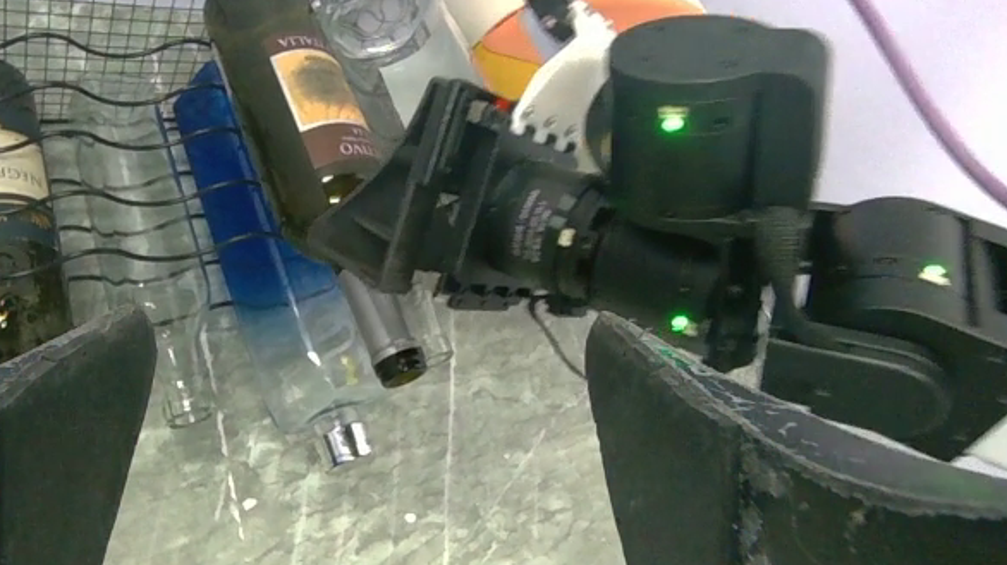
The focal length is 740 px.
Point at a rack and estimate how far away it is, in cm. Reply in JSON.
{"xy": [98, 35], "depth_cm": 63.1}
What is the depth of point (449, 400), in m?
0.575
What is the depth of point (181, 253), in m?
0.545
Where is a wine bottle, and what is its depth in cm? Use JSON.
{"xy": [301, 121], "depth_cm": 43.2}
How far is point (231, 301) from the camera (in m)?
0.511
